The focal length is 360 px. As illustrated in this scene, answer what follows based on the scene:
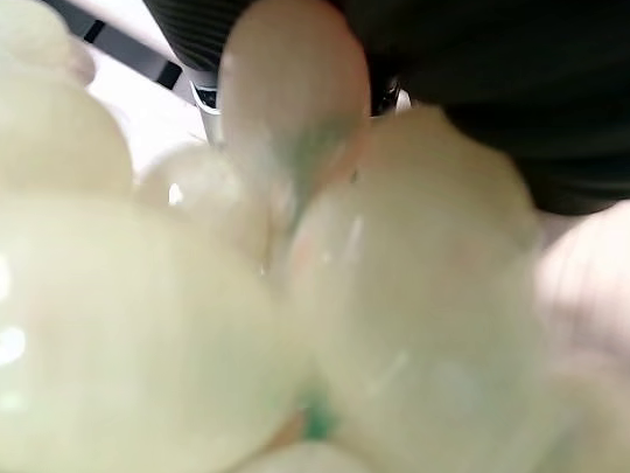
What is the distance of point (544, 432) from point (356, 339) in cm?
3.8

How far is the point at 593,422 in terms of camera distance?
6.6 cm

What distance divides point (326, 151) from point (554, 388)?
0.061m

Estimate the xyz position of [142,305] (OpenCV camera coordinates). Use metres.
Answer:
(-0.030, 0.012, 0.064)

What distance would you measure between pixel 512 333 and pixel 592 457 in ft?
0.091

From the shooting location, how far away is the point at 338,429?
2.52 inches

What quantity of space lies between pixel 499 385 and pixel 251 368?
4.4cm

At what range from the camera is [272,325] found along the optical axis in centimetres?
6.6

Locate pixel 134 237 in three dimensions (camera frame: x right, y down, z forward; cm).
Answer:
(-3.2, 0.0, 6.8)

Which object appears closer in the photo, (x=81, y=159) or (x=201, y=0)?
(x=201, y=0)

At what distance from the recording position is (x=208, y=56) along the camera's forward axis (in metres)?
0.066

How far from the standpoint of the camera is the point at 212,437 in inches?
2.44

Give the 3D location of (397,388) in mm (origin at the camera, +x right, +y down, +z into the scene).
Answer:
(15, 27, 63)

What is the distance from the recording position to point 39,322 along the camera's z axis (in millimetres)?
64

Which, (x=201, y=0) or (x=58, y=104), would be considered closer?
(x=201, y=0)

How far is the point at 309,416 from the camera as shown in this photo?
0.065m

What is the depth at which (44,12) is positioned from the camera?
98mm

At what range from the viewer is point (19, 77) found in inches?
3.23

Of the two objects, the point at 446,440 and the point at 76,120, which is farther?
the point at 76,120

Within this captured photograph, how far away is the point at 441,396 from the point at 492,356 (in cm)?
1.2
